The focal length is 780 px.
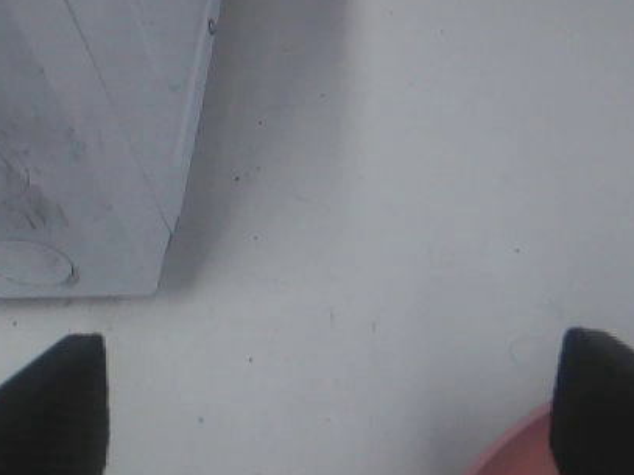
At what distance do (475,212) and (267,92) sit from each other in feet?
0.435

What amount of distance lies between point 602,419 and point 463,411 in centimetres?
21.2

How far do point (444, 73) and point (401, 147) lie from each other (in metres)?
0.056

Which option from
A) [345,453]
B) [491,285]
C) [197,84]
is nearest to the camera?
[345,453]

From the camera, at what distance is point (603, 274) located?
0.340 metres

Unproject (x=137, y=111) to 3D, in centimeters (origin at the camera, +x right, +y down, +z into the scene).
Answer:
(-6.9, -4.9, 30.0)

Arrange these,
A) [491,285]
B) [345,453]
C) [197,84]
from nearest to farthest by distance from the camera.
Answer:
[345,453] → [491,285] → [197,84]

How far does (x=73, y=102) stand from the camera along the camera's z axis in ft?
0.797

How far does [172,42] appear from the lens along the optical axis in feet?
1.132

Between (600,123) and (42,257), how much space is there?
0.269 metres

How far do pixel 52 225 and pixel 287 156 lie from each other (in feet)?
0.444

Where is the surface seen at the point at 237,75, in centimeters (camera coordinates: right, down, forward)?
(-4.4, -9.0, 42.6)

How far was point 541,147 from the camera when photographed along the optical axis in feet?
1.252

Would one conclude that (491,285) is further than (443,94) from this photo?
No

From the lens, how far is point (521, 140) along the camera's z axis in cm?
38.4

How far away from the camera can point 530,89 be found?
40.2cm

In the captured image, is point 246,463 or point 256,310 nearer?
point 246,463

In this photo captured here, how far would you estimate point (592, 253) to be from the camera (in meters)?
0.347

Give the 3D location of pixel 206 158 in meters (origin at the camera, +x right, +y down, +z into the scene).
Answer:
(-0.056, -0.041, 0.395)

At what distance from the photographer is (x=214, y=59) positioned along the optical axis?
43.3 cm

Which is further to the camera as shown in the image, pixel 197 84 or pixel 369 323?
pixel 197 84

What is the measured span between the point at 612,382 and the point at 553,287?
0.809 ft

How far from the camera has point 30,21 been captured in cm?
21.5
